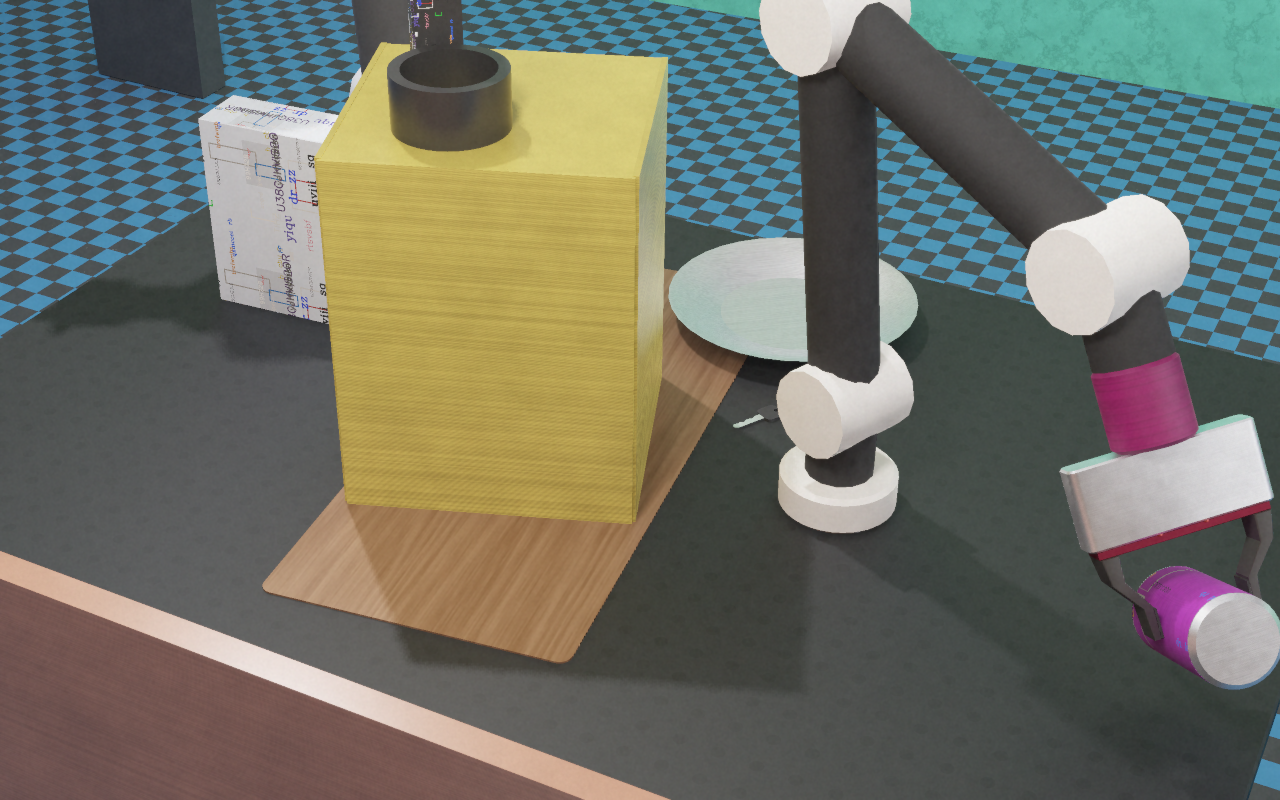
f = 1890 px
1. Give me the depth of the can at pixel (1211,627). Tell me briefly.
Somewhere near 126 centimeters.
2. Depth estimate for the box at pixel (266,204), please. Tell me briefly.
That's 179 centimeters.
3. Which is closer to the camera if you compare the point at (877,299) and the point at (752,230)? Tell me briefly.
The point at (877,299) is nearer the lens.
